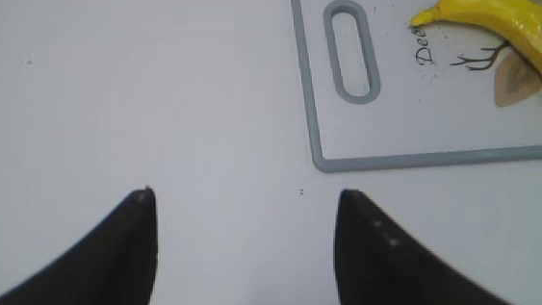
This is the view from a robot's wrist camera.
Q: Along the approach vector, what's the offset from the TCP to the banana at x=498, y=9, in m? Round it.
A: 0.31 meters in the pointing direction.
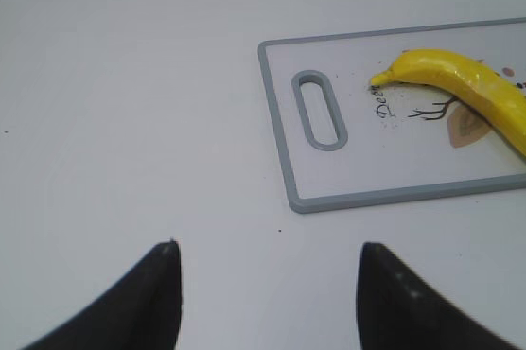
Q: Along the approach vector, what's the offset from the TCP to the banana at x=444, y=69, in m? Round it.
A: 0.36 meters in the pointing direction.
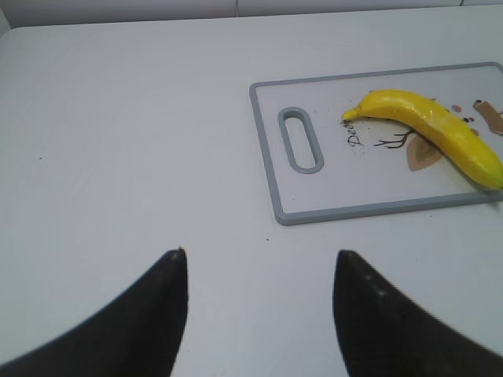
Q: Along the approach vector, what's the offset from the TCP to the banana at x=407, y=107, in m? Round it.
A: 0.35 meters in the pointing direction.
